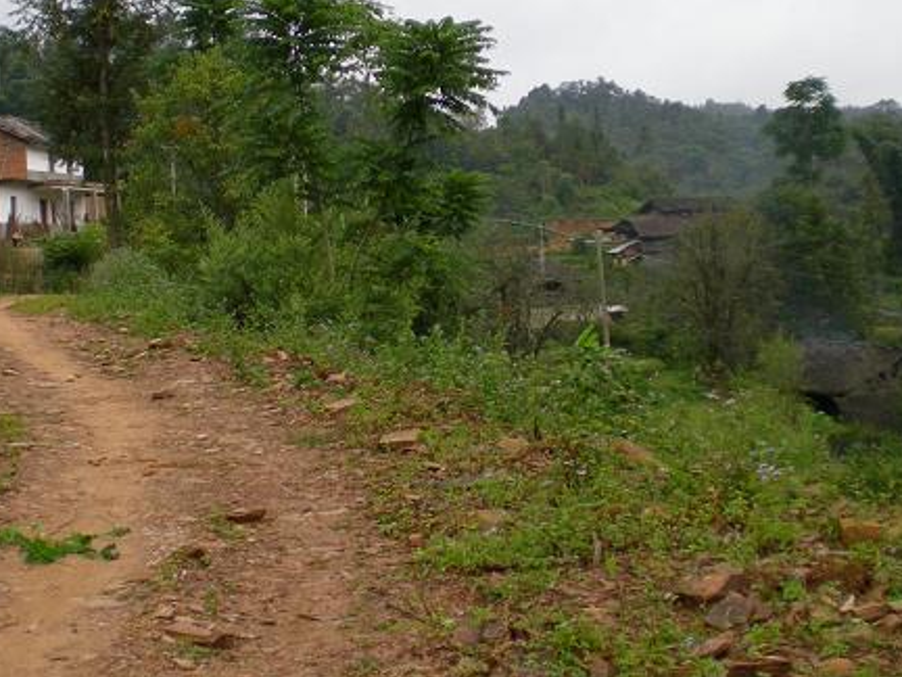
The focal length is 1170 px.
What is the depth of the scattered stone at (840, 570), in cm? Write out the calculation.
Opposite edges: (808, 563), (874, 578)
Real size ≈ 31.2 cm
Size in pixels = √((874 - 808)² + (578 - 563)²) = 68 px
Distance from the camera = focal length × real size / size in pixels = 1170 × 31.2 / 68 = 536.8 cm
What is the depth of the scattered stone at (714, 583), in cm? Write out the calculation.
Opposite edges: (680, 601), (742, 570)
Real size ≈ 31.8 cm
Size in pixels = √((742 - 680)² + (601 - 570)²) = 69 px
Distance from the camera = focal length × real size / size in pixels = 1170 × 31.8 / 69 = 539.2 cm
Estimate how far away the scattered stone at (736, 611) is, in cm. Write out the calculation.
Opposite edges: (710, 626), (754, 596)
Real size ≈ 22.8 cm
Size in pixels = √((754 - 710)² + (626 - 596)²) = 53 px
Distance from the camera = focal length × real size / size in pixels = 1170 × 22.8 / 53 = 503.3 cm
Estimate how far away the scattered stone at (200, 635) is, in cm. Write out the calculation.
Opposite edges: (164, 626), (235, 641)
Real size ≈ 32.9 cm
Size in pixels = √((235 - 164)² + (641 - 626)²) = 73 px
Distance from the camera = focal length × real size / size in pixels = 1170 × 32.9 / 73 = 527.3 cm
